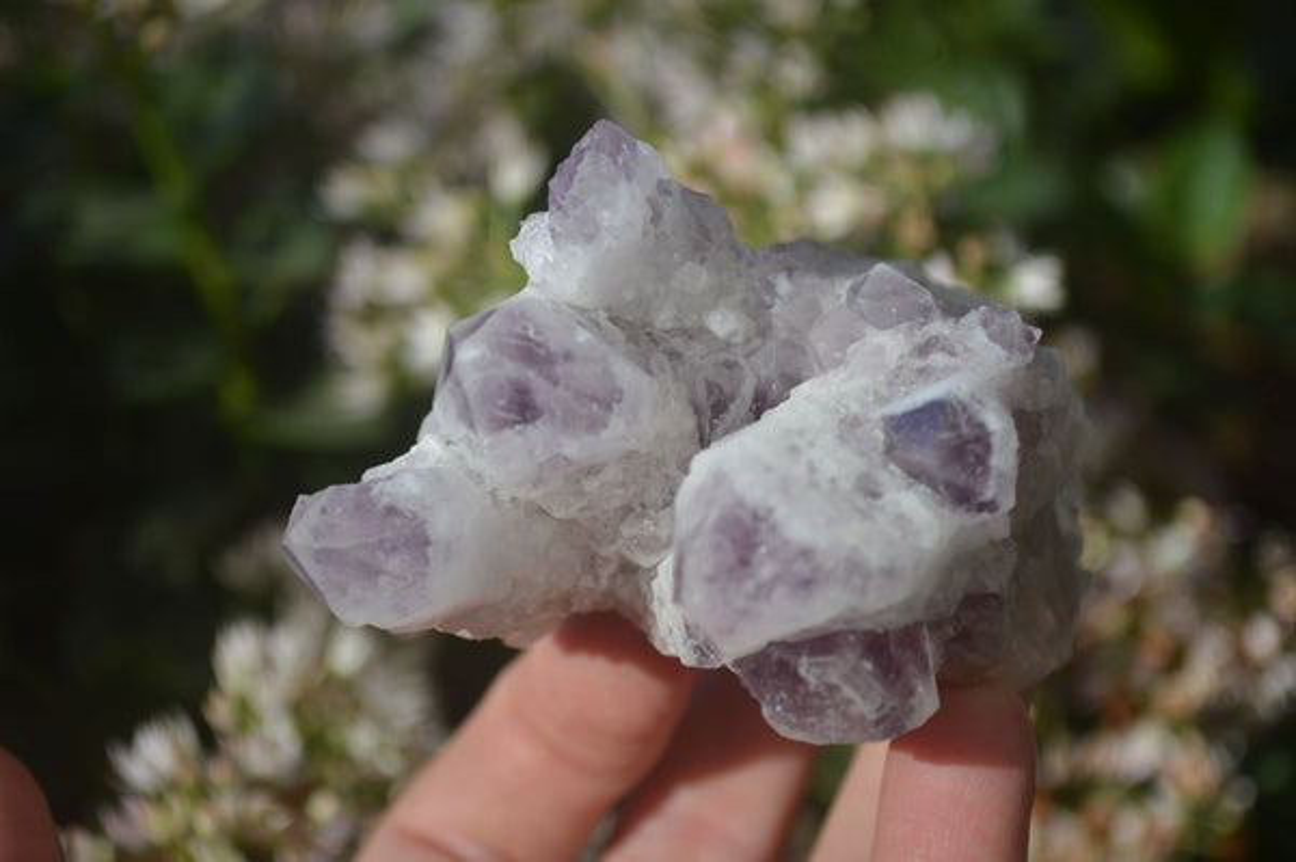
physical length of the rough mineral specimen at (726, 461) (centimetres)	8
